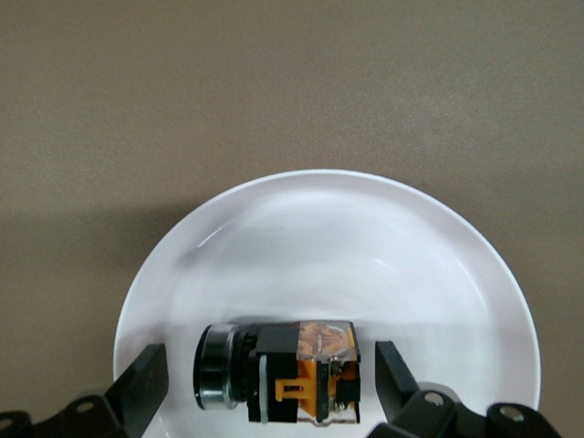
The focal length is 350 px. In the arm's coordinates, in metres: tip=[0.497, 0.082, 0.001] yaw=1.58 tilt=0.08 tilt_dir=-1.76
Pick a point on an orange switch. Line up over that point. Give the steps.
Orange switch: at (282, 372)
Spot straight below the gripper: (270, 349)
Error right in the image ≈ 0.008 m
Error up in the image ≈ 0.003 m
Image right, in the arm's axes = (cos(yaw), sin(yaw)) = (cos(1.58), sin(1.58)) = (-0.009, 1.000)
Image up, in the arm's axes = (-sin(yaw), cos(yaw)) = (-1.000, -0.009)
Move = error right × image right + error up × image up = 0.008 × (-0.009, 1.000) + 0.003 × (-1.000, -0.009) = (-0.003, 0.008) m
Target = tip + move = (0.497, 0.082) + (-0.003, 0.008) = (0.494, 0.090) m
Length of the move = √((-0.003)² + 0.008²) = 0.009 m
Lined up before moving (within 0.02 m)? 0.009 < 0.02, so yes
